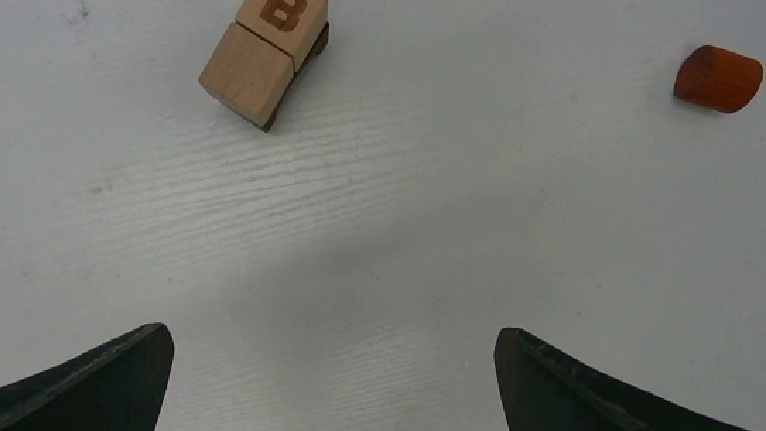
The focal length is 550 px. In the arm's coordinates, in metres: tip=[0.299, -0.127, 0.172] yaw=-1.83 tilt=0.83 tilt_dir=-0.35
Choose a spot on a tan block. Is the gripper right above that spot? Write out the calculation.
Tan block: pixel (284, 10)
Where the gripper would land: (316, 288)
Offset right in the image ≈ -0.016 m
Offset up in the image ≈ 0.124 m
Image right, in the arm's axes = (cos(yaw), sin(yaw)) = (cos(-1.83), sin(-1.83)) = (-0.256, -0.967)
Image up, in the arm's axes = (-sin(yaw), cos(yaw)) = (0.967, -0.256)
Move = offset right · image right + offset up · image up = -0.016 · (-0.256, -0.967) + 0.124 · (0.967, -0.256) = (0.124, -0.016) m
Goal = tip + move = (0.299, -0.127) + (0.124, -0.016) = (0.423, -0.143) m
Length of the move = √(0.124² + (-0.016)²) = 0.125 m
Lined up (within 0.02 m)? 0.125 ≥ 0.02, so no
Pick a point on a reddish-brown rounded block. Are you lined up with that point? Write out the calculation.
Reddish-brown rounded block: pixel (718, 78)
Where the gripper would land: (316, 288)
Offset right in the image ≈ 0.205 m
Offset up in the image ≈ 0.111 m
Image right, in the arm's axes = (cos(yaw), sin(yaw)) = (cos(-1.83), sin(-1.83)) = (-0.256, -0.967)
Image up, in the arm's axes = (-sin(yaw), cos(yaw)) = (0.967, -0.256)
Move = offset right · image right + offset up · image up = 0.205 · (-0.256, -0.967) + 0.111 · (0.967, -0.256) = (0.055, -0.227) m
Goal = tip + move = (0.299, -0.127) + (0.055, -0.227) = (0.354, -0.354) m
Length of the move = √(0.055² + (-0.227)²) = 0.234 m
Lined up (within 0.02 m)? 0.234 ≥ 0.02, so no
